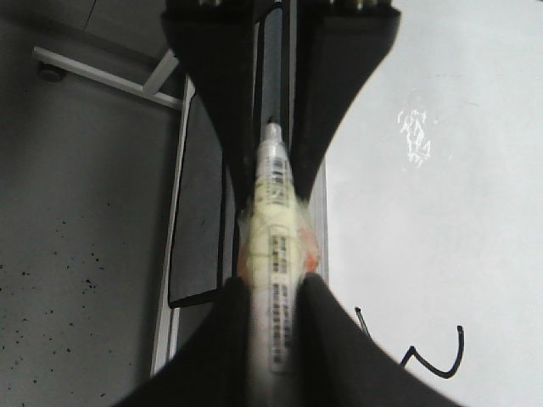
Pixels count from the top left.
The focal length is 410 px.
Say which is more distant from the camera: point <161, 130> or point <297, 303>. point <161, 130>
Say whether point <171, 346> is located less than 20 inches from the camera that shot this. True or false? False.
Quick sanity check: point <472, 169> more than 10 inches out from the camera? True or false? True.
